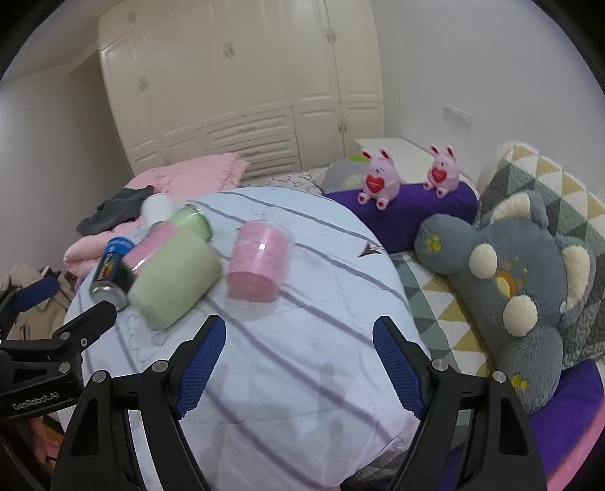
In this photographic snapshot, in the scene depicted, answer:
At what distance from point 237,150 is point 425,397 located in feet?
6.80

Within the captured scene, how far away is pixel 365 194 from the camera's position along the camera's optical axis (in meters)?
0.62

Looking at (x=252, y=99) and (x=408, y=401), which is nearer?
(x=408, y=401)

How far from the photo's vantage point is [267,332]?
8.51 inches

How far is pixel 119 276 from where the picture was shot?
26.0 centimetres

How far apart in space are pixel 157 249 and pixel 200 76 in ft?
6.17

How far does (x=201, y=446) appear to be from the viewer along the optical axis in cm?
13.2

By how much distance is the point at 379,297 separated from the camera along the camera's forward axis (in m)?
0.23

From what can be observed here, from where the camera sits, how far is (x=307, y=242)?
1.001 feet

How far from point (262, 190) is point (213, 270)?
10.15 inches

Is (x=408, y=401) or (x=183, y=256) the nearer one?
(x=408, y=401)

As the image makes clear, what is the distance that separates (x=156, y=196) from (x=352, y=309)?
15.41 inches

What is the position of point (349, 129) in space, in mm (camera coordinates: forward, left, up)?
(1749, -443, 1110)

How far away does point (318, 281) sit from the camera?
0.835 feet

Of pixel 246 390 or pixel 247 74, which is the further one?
pixel 247 74

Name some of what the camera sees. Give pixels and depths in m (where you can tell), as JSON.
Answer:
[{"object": "grey plush toy", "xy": [521, 286]}, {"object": "purple cushion", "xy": [416, 211], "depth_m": 0.616}, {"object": "wardrobe", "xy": [242, 94], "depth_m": 1.483}, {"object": "light green cup", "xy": [175, 277], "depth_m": 0.221}]

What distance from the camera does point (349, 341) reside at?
0.646 feet

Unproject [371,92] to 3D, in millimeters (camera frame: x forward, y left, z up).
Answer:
(1519, -610, 1398)
